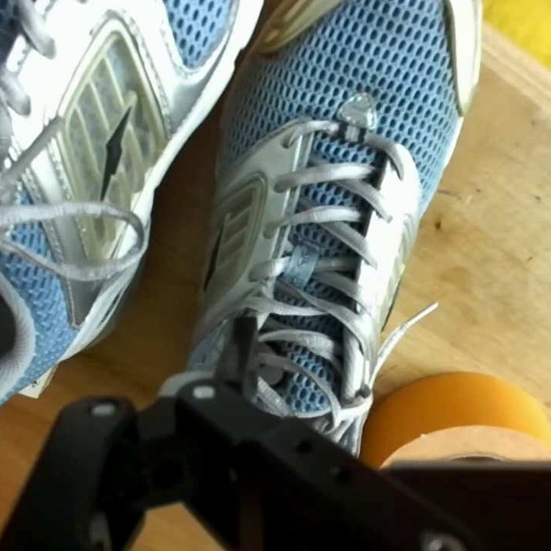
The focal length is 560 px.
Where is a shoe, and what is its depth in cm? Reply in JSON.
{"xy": [352, 92], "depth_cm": 21.4}
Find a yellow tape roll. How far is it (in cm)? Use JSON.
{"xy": [458, 415], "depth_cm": 29.7}
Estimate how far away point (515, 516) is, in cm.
8.4
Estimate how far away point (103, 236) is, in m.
0.20
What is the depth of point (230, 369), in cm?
12.7
